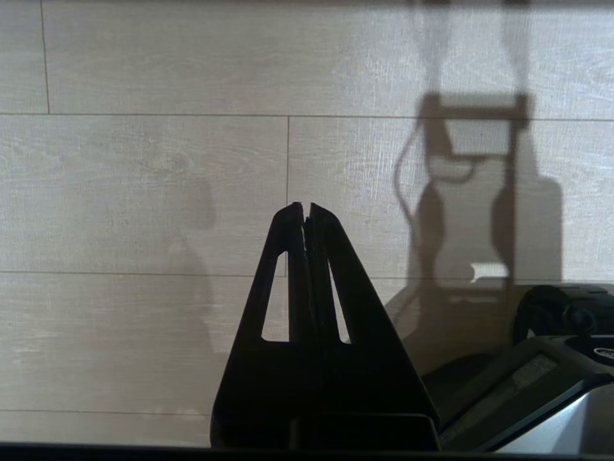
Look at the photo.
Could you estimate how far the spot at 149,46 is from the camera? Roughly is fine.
47 cm.

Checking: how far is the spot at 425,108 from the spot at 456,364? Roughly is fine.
33 cm.

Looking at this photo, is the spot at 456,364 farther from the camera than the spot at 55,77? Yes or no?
Yes.

